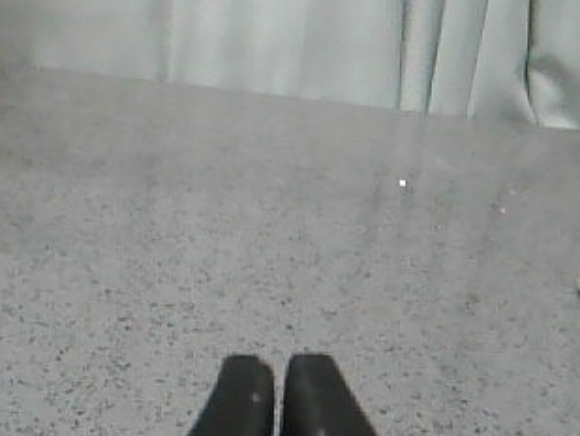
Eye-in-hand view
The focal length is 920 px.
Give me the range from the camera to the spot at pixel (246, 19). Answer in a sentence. The distance between the lens and the spot at pixel (246, 19) is 76.3 cm.
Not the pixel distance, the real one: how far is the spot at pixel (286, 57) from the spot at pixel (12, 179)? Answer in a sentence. The distance from the spot at pixel (286, 57) to the spot at pixel (12, 179) is 31.9 cm.
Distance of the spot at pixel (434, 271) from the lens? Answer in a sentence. Relative to the camera, the spot at pixel (434, 271) sits at a depth of 46.0 cm.
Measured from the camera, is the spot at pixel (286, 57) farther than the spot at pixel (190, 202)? Yes
